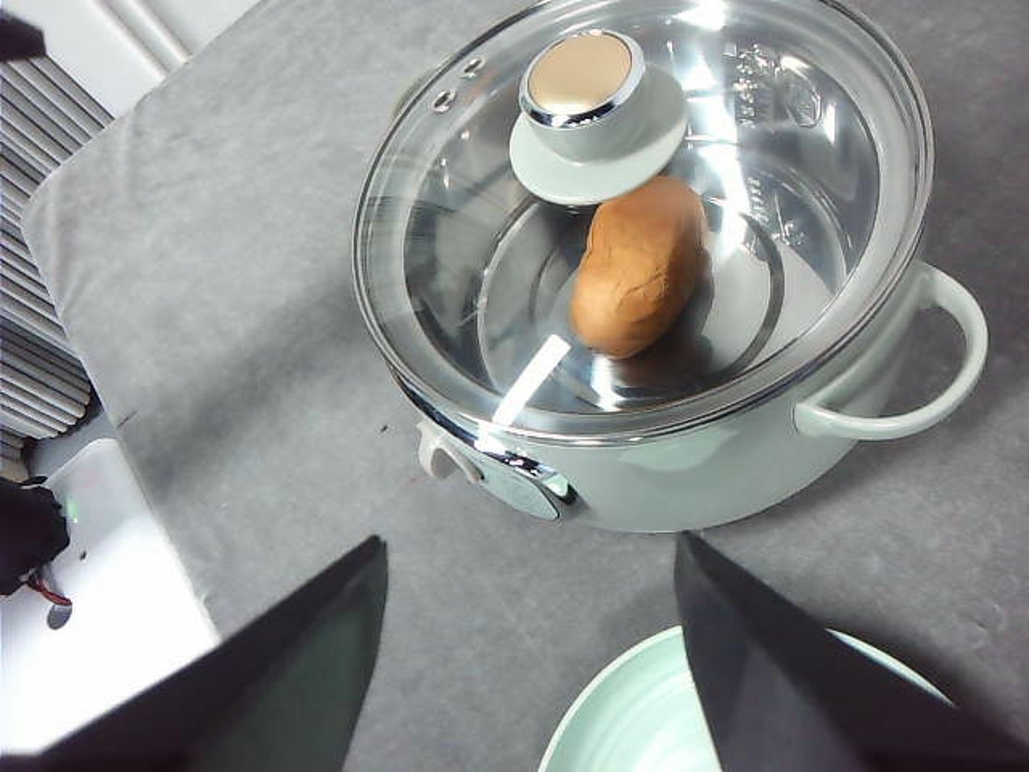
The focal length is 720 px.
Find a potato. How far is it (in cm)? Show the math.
Pixel: (640, 264)
Edge pixels: (615, 357), (665, 177)
Apparent size = sqrt((665 - 615)^2 + (357 - 177)^2) = 187 px
Real size: about 8.8 cm
Distance = focal length * real size / apparent size = 720 * 8.8 / 187 = 33.9 cm
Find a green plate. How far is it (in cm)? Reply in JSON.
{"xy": [637, 716], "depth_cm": 33.3}
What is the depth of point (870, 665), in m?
0.083
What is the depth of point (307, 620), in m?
0.093
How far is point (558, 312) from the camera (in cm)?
40.5
